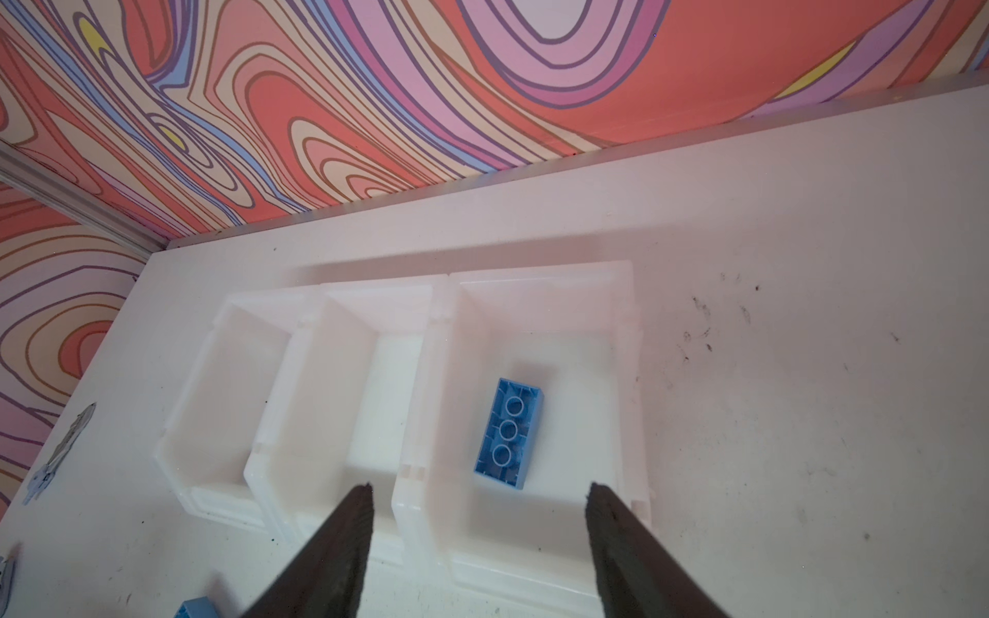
Is the blue brick @ (x=509, y=433) leftward or rightward of the gripper? Tell me briefly.
=> It's right for the blue brick @ (x=509, y=433).
Looking down the gripper's axis, how far ahead of the tips is the blue brick @ (x=509, y=433)? Tell me briefly.
=> Looks like 120 mm.
